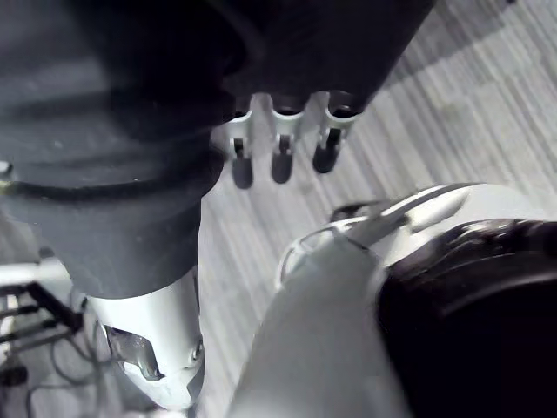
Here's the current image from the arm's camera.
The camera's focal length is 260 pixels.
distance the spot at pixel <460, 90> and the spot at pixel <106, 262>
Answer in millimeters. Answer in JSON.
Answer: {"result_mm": 679}
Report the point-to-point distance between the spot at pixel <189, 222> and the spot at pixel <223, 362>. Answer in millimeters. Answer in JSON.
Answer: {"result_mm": 654}
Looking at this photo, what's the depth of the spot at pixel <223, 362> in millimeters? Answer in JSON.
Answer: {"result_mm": 627}
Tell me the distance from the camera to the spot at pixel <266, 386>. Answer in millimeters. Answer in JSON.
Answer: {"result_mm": 91}
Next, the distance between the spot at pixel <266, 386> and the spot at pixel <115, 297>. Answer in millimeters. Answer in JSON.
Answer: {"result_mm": 59}
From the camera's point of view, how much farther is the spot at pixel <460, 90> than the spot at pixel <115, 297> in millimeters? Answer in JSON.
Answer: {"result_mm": 444}
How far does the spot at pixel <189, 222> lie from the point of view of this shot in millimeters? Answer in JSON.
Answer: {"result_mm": 81}
